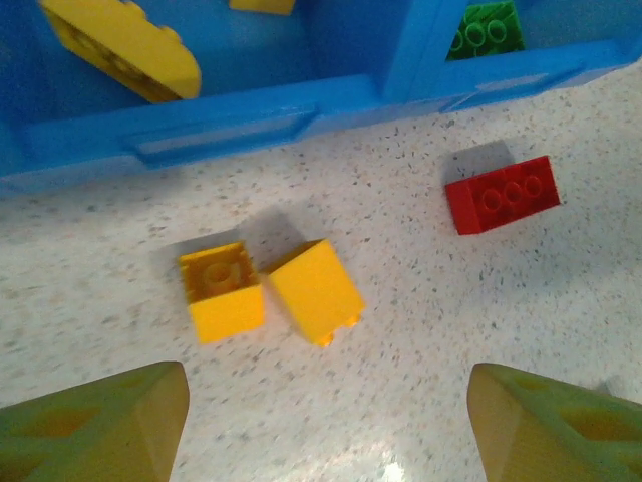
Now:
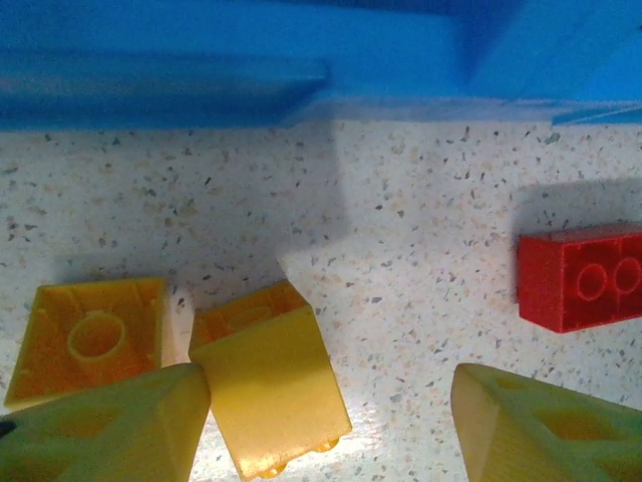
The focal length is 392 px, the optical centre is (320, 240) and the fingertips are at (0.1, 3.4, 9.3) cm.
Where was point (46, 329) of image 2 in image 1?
[190, 275]
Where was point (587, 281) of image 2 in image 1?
[489, 200]
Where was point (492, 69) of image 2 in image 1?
[389, 92]
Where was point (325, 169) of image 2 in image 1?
[318, 166]
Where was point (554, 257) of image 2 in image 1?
[464, 189]
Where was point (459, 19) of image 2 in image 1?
[370, 72]
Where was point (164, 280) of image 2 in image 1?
[243, 242]
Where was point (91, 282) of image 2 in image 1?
[204, 250]
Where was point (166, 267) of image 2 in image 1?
[239, 239]
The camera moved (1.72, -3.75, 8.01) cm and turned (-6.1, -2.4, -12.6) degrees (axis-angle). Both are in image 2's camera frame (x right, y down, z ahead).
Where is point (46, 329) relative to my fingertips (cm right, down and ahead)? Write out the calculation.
Same point in image 1: (190, 275)
Lens distortion: small
Corrected for the turn = (190, 275) rotated by (6.1, 2.4, 12.6) degrees = (208, 206)
Disparity in x = 208 - 46 = 162 px
Pixels from centre = 208 - 320 = -112 px
Depth = (focal length × move right - pixels from centre × move ahead) / disparity = (392 × 1.72 - (-112) × 8.01) / 162 = (674.24 - (-897.12)) / 162 = 1571.36 / 162 = 9.7 cm
Right of the camera = (x - centre x) × depth / focal length = (46 - 320) × 9.7 / 392 = -6.8 cm
Down from the camera = (y - centre y) × depth / focal length = (329 - 240) × 9.7 / 392 = 2.2 cm
Offset = (right, down, depth) - fingertips = (-6.8, 2.2, 9.7) - (0.1, 3.4, 9.3) = (-6.9, -1.2, 0.4) cm
Between the fingers? no
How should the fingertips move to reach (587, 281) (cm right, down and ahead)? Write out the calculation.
Same point in image 1: (489, 200)
Lens distortion: small
Corrected for the turn = (489, 200) rotated by (6.1, 2.4, 12.6) degrees = (520, 198)
Disparity in y = 198 - 281 = -83 px
Pixels from centre = 198 - 240 = -42 px
Depth = (focal length × move down - pixels from centre × move ahead) / disparity = (392 × (-3.75) - (-42) × 8.01) / (-83) = (-1470 - (-336.42)) / (-83) = -1133.58 / (-83) = 13.7 cm
Right of the camera ≈ 9.5 cm
Down from the camera ≈ 1.5 cm
Offset = (right, down, depth) - fingertips = (9.5, 1.5, 13.7) - (0.1, 3.4, 9.3) = (9.4, -1.9, 4.4) cm
Between the fingers? no
